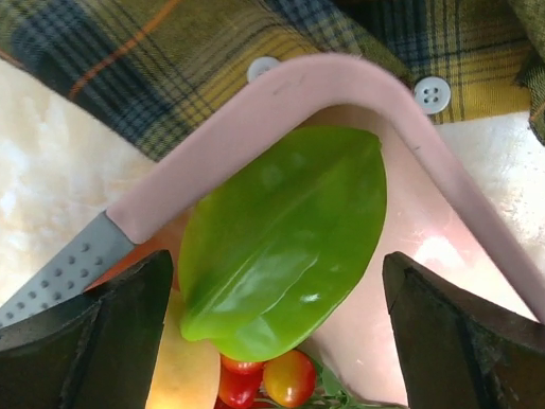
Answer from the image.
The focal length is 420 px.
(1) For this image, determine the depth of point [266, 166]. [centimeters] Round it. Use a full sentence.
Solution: From the viewpoint of this photo, point [266, 166] is 13 cm away.
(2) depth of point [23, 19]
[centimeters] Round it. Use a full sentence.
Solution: Looking through the camera, point [23, 19] is about 13 cm away.
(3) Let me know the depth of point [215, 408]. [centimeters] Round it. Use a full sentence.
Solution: Looking through the camera, point [215, 408] is about 20 cm away.
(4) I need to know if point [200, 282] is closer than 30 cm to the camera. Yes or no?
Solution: yes
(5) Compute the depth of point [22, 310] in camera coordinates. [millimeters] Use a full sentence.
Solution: From the lens, point [22, 310] is about 115 mm away.
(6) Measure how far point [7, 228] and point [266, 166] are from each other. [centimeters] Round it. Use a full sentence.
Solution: Measured in 3D, the distance from point [7, 228] to point [266, 166] is 16 cm.
